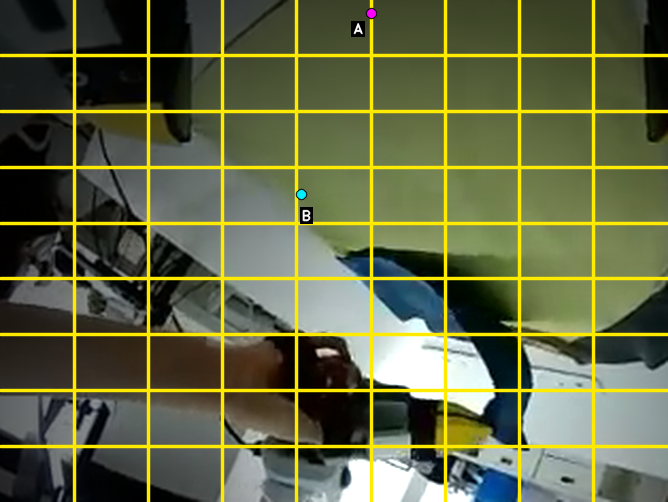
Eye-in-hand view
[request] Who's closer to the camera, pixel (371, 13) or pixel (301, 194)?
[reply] pixel (371, 13)
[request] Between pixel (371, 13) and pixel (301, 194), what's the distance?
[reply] 228 millimetres
